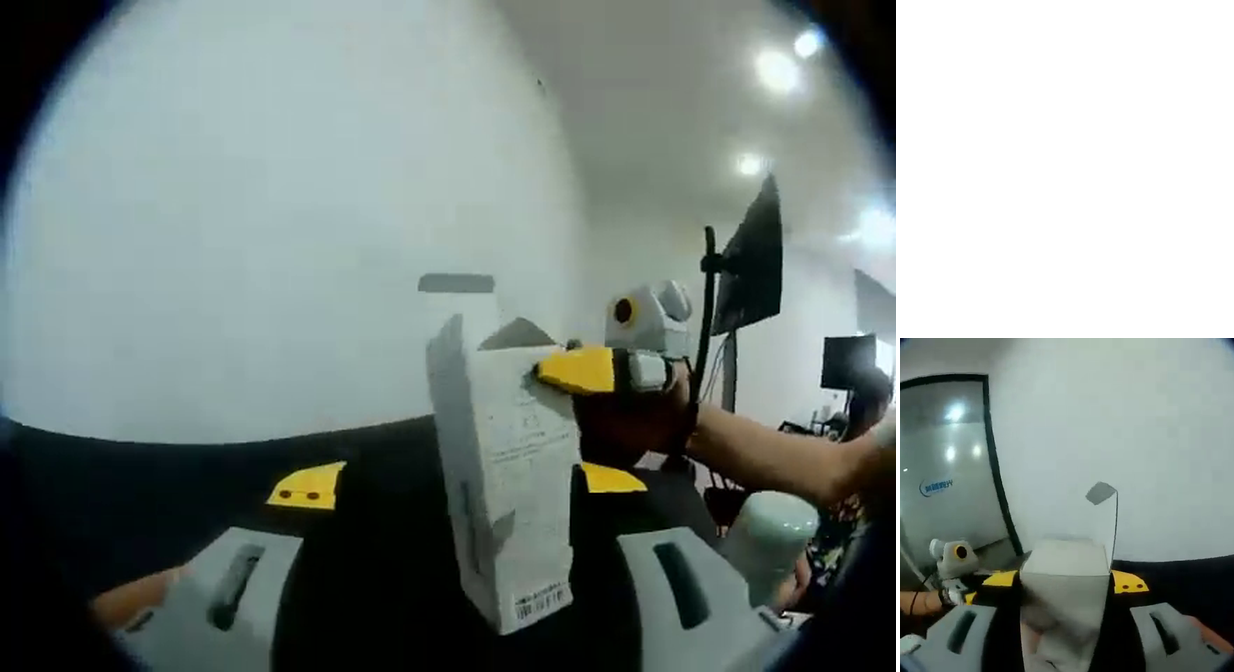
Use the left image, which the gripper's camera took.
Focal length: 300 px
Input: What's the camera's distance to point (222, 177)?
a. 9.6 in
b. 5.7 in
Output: a. 9.6 in
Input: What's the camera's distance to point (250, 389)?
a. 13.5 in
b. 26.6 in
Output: a. 13.5 in
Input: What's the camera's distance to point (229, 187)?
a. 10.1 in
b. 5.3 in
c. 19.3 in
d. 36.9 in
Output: a. 10.1 in
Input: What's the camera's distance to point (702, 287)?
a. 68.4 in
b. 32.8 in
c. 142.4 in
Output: a. 68.4 in
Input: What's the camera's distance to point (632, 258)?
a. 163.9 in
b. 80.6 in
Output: b. 80.6 in
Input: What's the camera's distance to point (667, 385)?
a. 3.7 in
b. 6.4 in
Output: b. 6.4 in
